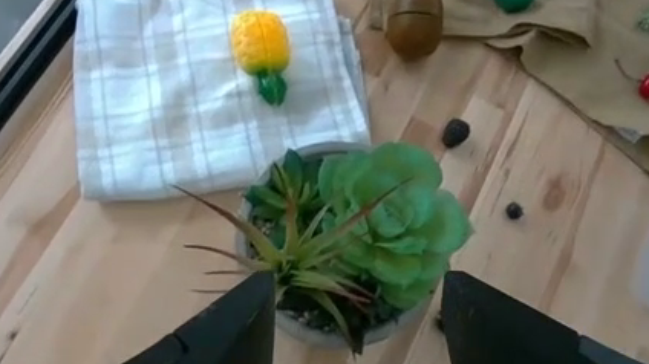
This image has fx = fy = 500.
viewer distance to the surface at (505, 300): 0.089 m
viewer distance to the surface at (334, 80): 0.458 m
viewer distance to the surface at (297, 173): 0.305 m
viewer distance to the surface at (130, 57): 0.446 m
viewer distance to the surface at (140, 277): 0.412 m
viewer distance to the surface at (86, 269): 0.410 m
